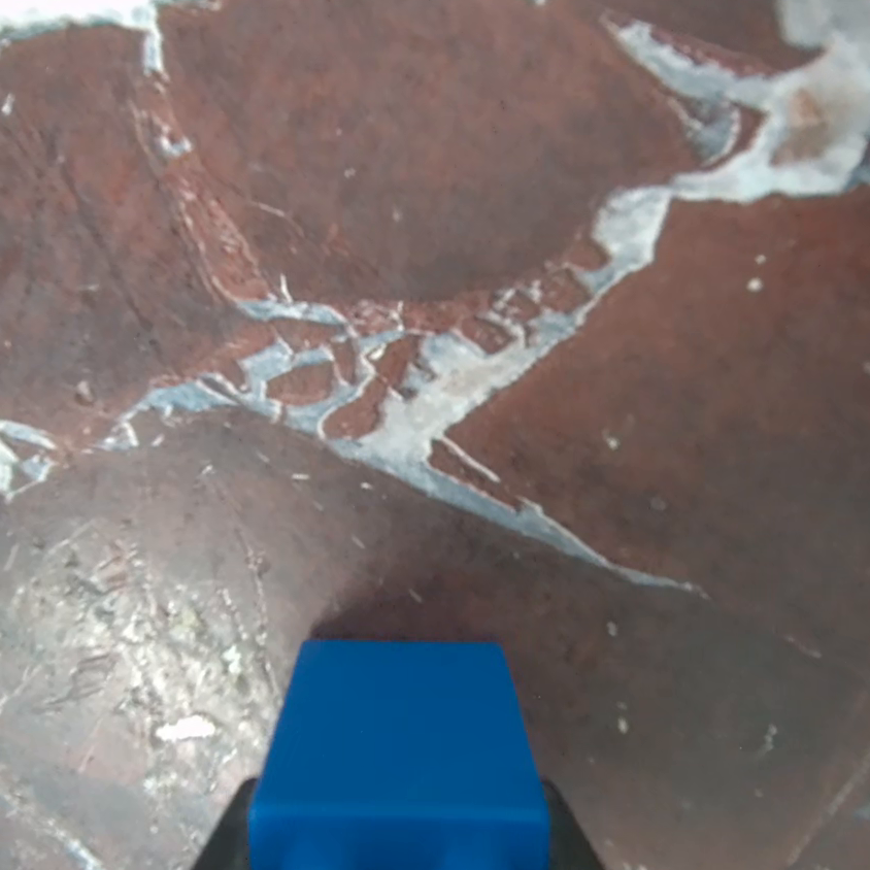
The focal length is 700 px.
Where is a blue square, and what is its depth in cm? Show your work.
Pixel: (398, 807)
Edges: (249, 844), (547, 844)
Size in pixels = 547 - 249 = 298 px
Real size: about 3.2 cm
Depth = focal length * real size / size in pixels = 700 * 3.2 / 298 = 7.5 cm
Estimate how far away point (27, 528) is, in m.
0.114
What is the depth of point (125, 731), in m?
0.117
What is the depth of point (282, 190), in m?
0.104
